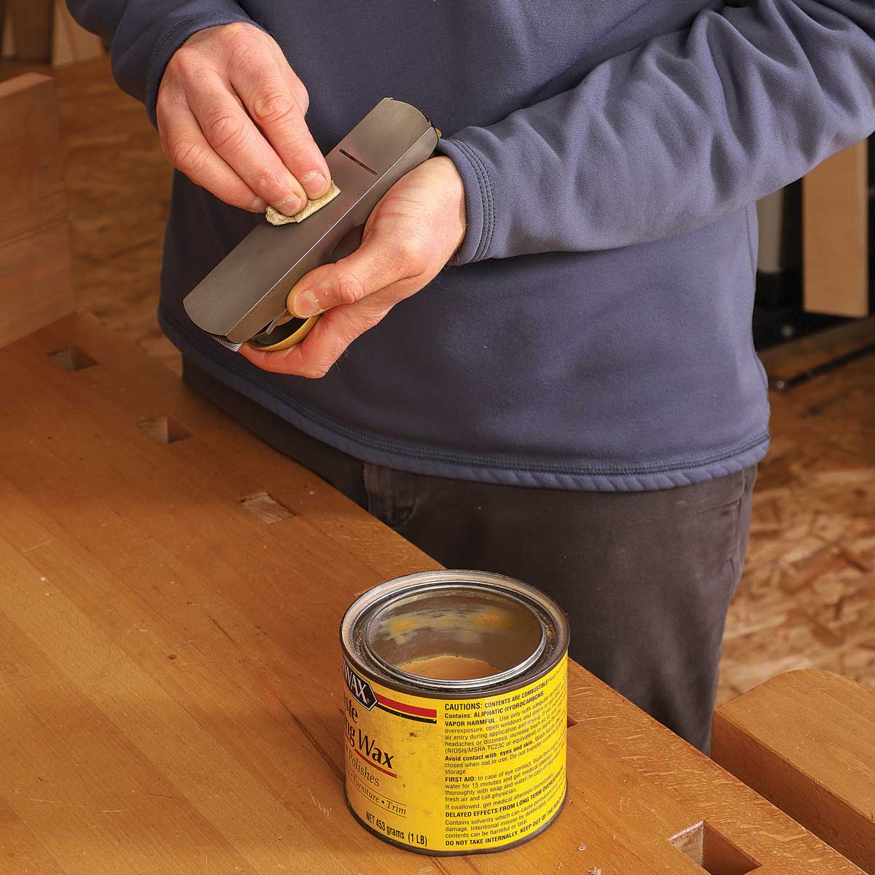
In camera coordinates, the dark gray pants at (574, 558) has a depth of 109.2 centimetres.
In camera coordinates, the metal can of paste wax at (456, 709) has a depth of 78.7 centimetres.
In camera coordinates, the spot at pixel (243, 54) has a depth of 96.6 centimetres.
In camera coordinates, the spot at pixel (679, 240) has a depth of 103.3 centimetres.
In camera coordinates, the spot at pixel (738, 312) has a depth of 108.2 centimetres.
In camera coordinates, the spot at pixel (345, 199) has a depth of 93.0 centimetres.
